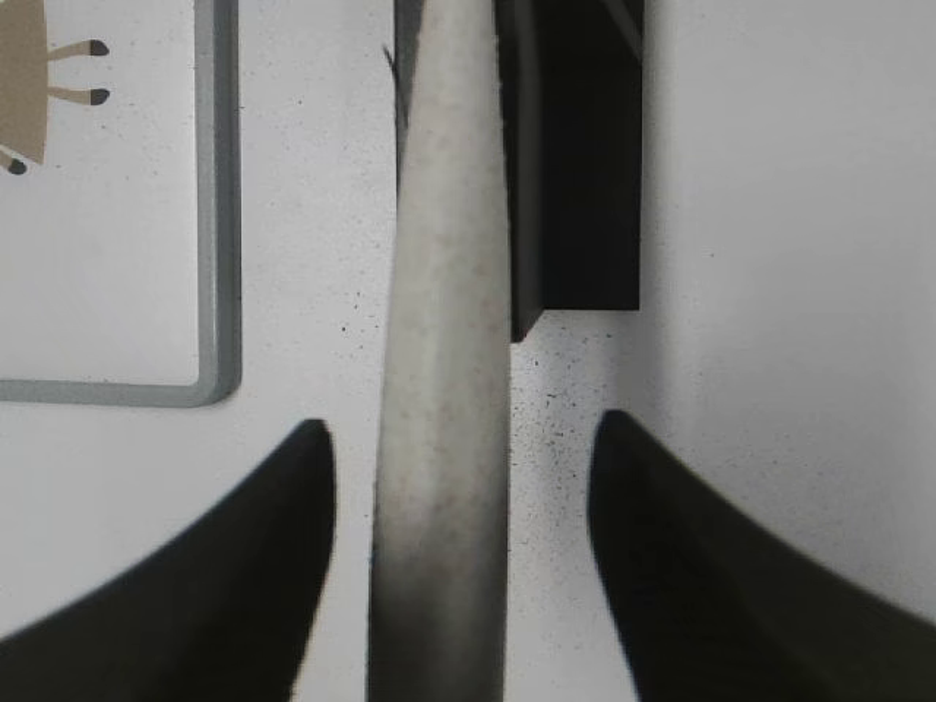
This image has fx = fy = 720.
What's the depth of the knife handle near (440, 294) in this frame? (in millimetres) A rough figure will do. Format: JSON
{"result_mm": 97}
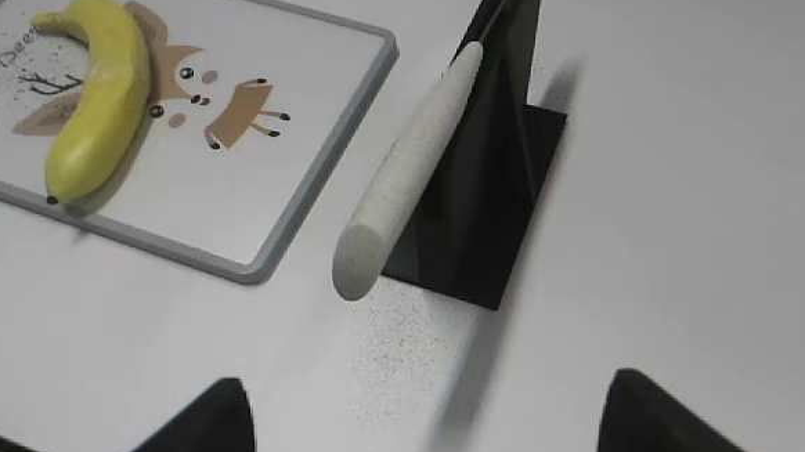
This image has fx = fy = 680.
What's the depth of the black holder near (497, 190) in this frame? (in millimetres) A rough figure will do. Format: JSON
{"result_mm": 418}
